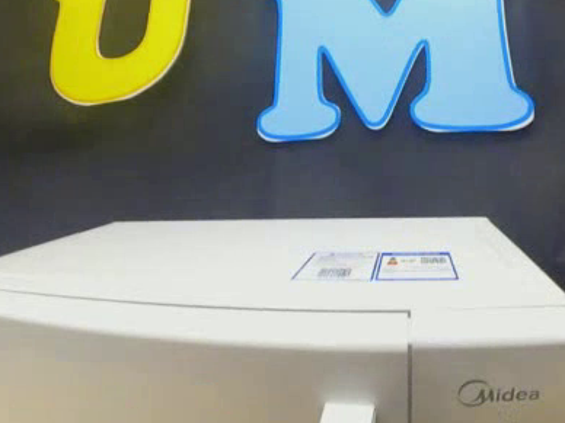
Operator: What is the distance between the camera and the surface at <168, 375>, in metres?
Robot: 0.186 metres.
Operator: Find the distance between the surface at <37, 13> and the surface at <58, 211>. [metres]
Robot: 0.429 metres.
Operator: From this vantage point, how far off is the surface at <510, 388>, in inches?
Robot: 5.9 inches.
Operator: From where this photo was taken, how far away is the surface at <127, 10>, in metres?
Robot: 0.691 metres.
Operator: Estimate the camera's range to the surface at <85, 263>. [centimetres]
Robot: 30.7 centimetres.
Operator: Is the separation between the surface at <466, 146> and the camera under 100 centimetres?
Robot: Yes.
